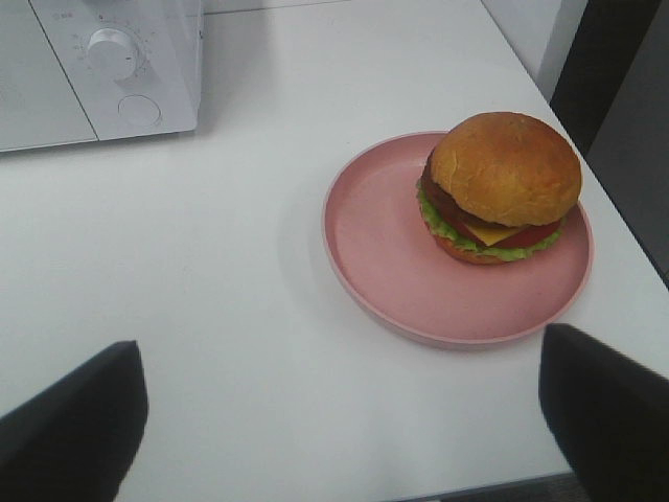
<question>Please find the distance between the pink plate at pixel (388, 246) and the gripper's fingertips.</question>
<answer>30.7 cm</answer>
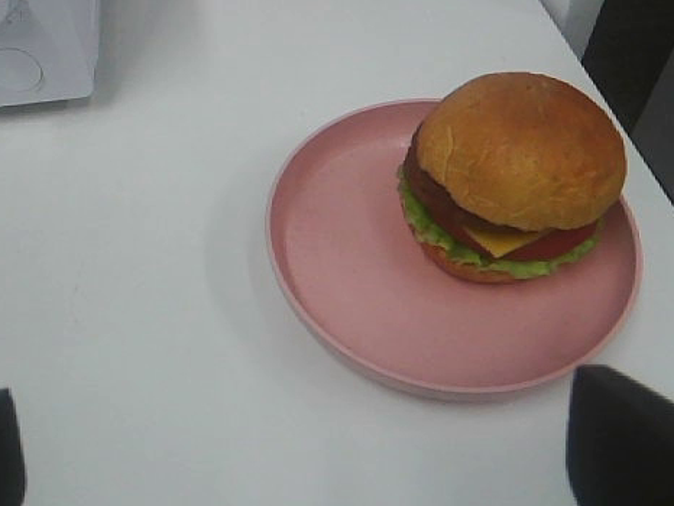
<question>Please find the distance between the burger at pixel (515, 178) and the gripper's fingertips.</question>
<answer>26.6 cm</answer>
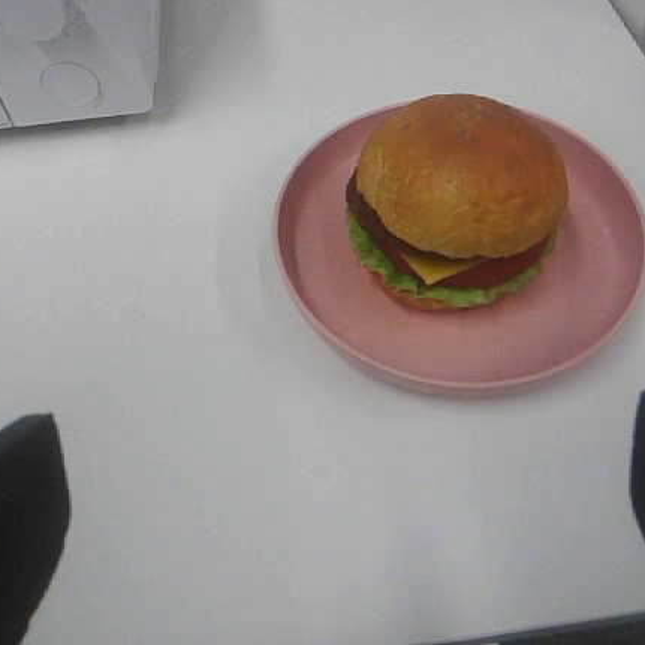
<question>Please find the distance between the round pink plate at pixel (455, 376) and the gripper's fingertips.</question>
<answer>27.5 cm</answer>
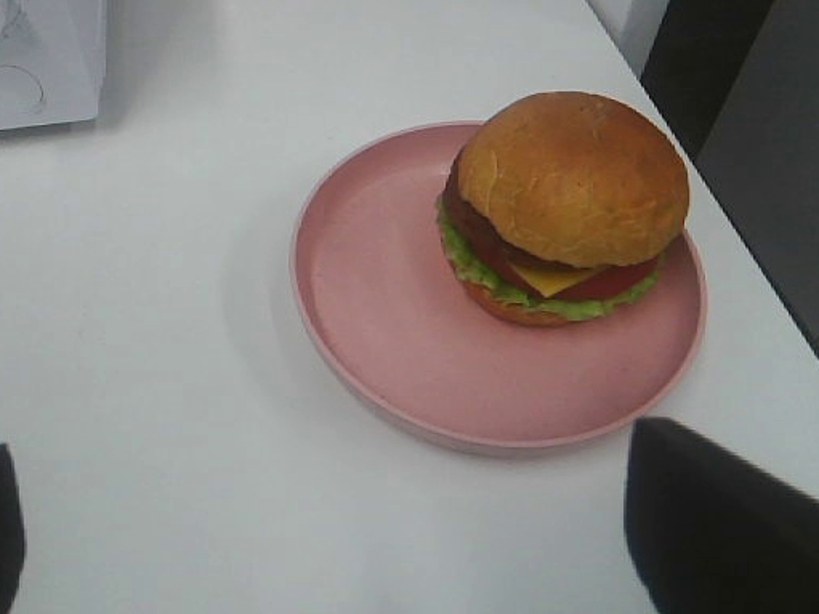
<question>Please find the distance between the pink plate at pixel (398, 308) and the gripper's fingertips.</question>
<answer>30.3 cm</answer>
